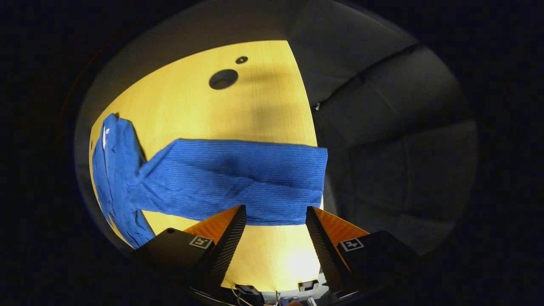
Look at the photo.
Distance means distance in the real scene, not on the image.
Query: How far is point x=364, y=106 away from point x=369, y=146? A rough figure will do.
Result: My estimate is 172mm.
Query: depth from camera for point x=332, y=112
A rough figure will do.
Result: Somewhere near 525mm.
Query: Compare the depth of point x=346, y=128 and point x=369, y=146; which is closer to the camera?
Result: That's point x=369, y=146.
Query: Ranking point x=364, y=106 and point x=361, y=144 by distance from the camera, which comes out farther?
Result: Point x=361, y=144 is the more distant one.
